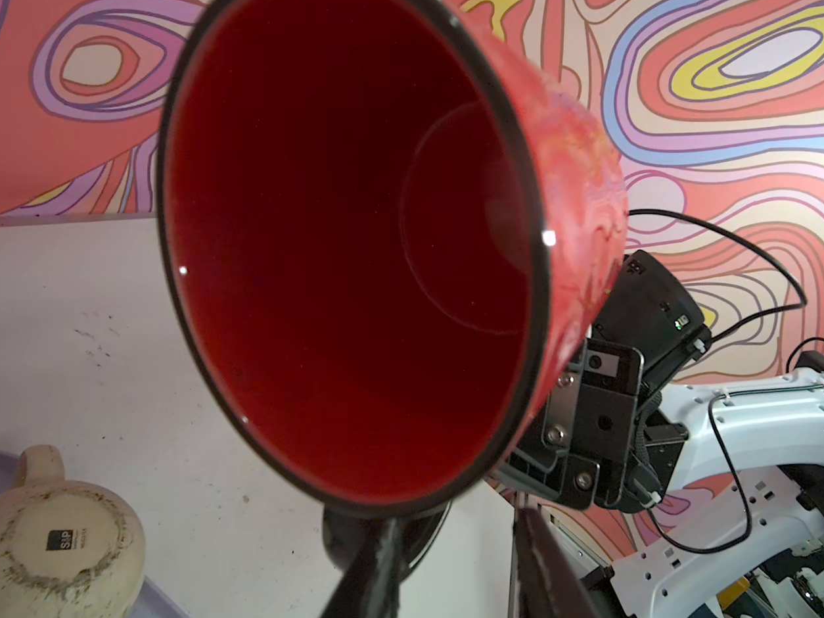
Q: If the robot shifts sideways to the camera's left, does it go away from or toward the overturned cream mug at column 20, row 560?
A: Toward
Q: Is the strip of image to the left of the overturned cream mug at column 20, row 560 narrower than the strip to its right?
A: Yes
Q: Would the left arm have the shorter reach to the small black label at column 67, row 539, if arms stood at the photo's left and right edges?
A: Yes
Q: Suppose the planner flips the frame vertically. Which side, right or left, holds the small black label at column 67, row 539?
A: Left
